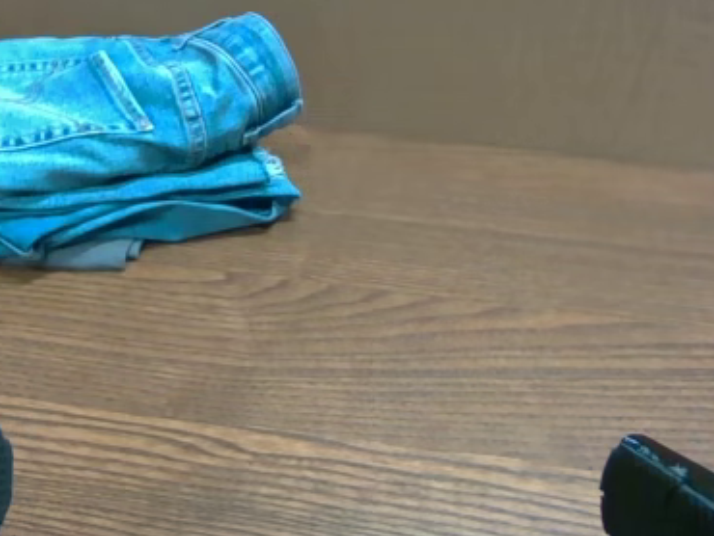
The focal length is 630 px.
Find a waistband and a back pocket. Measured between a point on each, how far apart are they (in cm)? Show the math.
Waistband: at (244, 33), depth ≈ 42.9 cm
Back pocket: at (26, 103), depth ≈ 40.6 cm
Difference across the image ≈ 14.9 cm
Depth difference = 42.9 - 40.6 = 2.3 cm
Total distance = √(difference across the image² + depth difference²) = √(14.9² + 2.3²) = 15.1 cm
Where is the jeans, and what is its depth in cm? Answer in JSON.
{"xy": [43, 151], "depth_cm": 37.3}
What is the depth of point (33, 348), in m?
0.338
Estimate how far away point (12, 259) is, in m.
0.402
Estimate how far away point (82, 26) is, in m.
0.584
